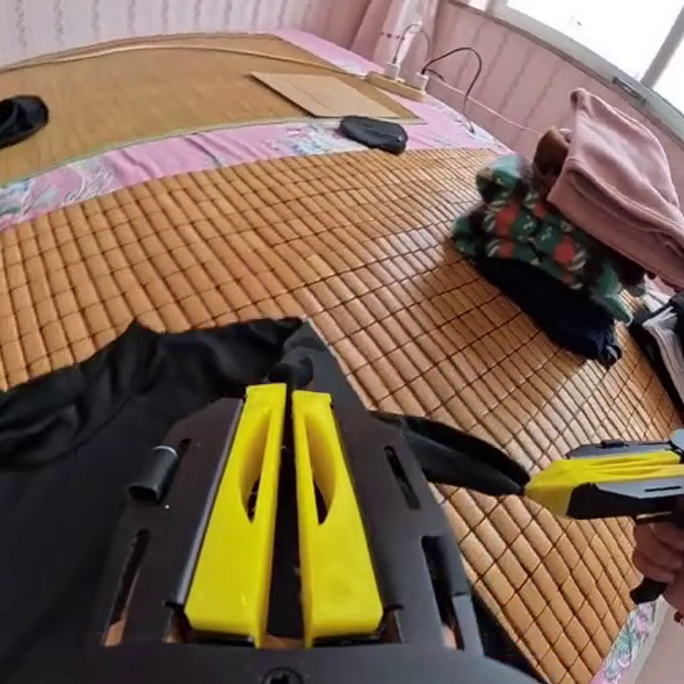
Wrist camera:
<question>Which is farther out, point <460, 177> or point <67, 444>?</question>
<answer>point <460, 177></answer>
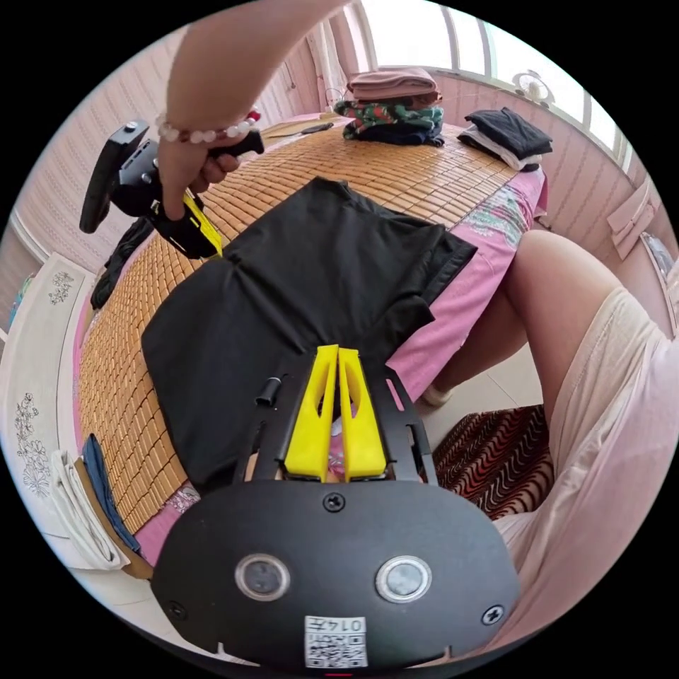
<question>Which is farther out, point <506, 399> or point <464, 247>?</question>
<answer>point <506, 399></answer>
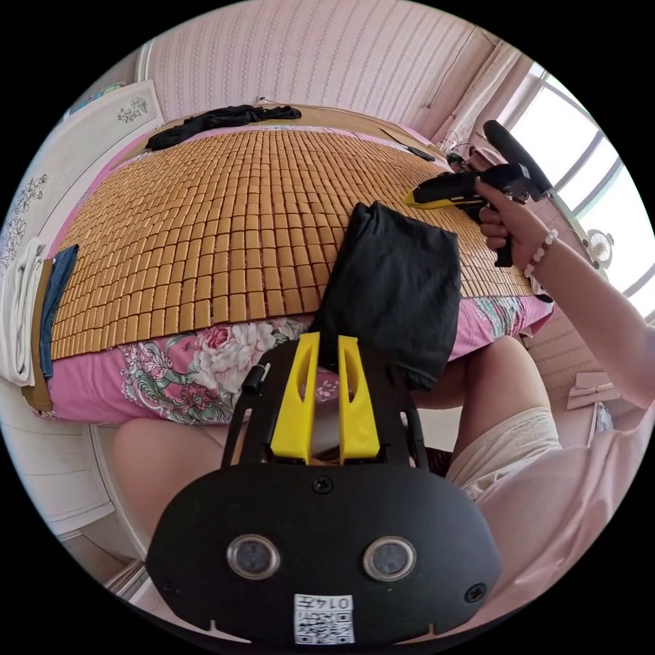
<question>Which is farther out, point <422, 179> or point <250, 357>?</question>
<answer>point <422, 179></answer>
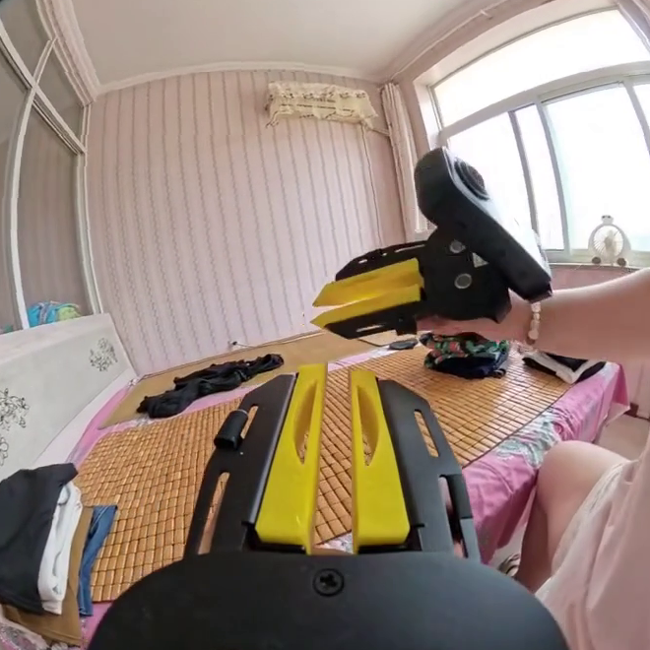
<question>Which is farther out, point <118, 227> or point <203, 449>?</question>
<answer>point <118, 227></answer>
